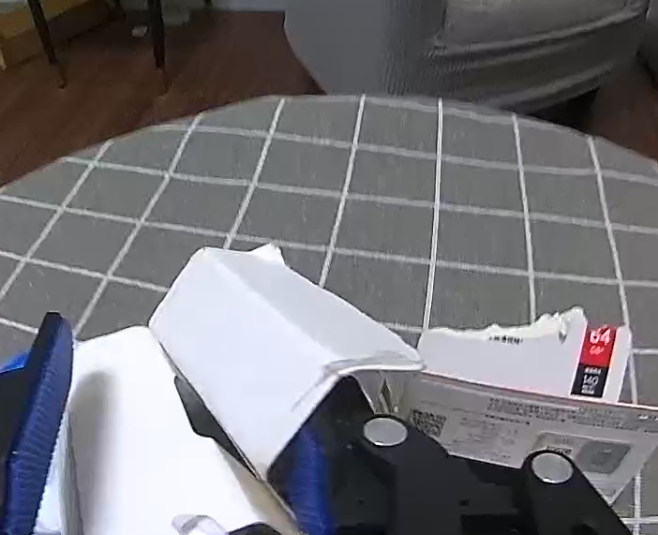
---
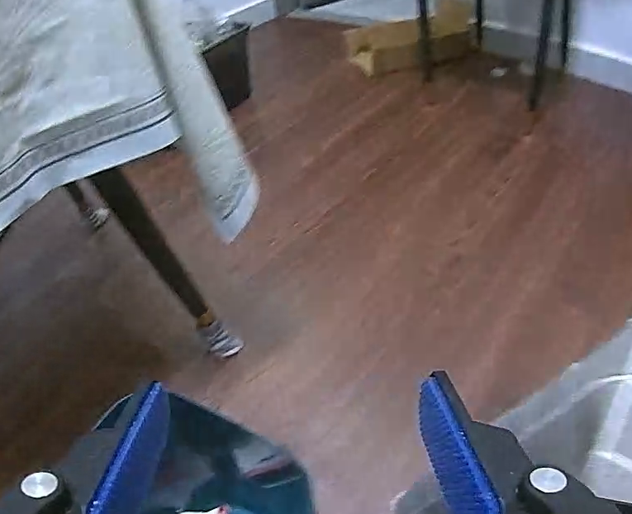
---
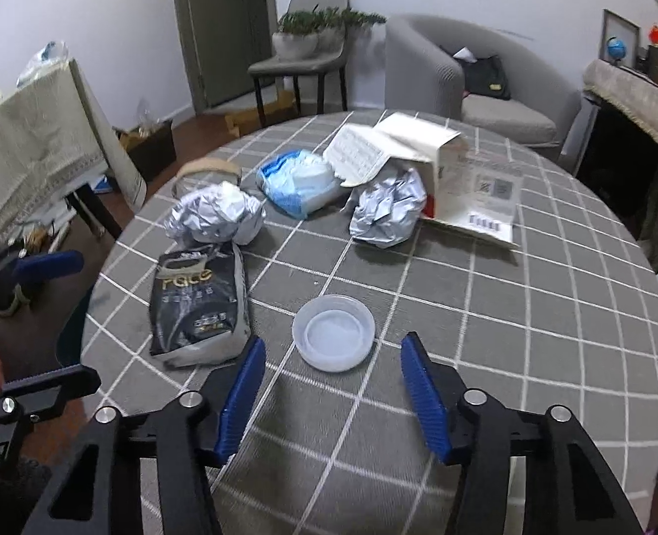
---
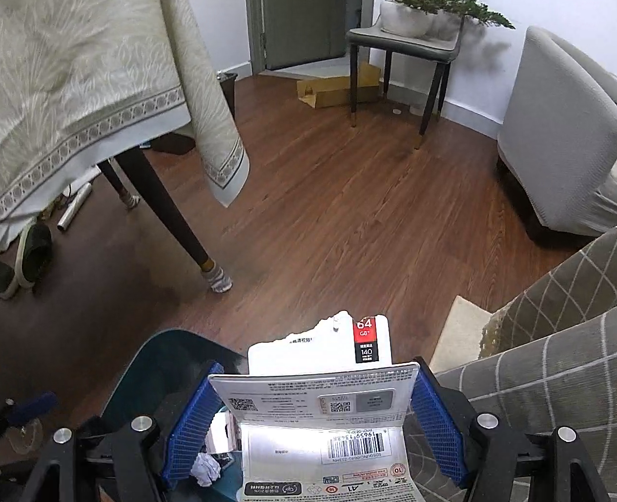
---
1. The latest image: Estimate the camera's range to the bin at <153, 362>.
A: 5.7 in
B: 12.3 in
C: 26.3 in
B
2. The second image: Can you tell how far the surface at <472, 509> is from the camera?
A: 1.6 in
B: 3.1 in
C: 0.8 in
B
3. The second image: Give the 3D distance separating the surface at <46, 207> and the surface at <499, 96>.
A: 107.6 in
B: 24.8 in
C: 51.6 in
C
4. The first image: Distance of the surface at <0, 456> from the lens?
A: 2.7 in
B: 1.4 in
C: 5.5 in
A
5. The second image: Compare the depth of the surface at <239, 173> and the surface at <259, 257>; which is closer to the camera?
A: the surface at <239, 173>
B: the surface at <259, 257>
A
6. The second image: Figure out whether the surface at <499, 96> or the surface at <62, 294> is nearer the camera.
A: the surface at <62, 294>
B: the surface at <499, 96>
A
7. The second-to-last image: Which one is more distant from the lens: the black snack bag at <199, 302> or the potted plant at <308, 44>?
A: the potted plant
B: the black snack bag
A
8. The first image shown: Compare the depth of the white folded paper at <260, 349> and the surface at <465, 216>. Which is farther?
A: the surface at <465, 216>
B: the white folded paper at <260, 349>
A
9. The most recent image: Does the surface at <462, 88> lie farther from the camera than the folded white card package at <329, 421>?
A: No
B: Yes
B
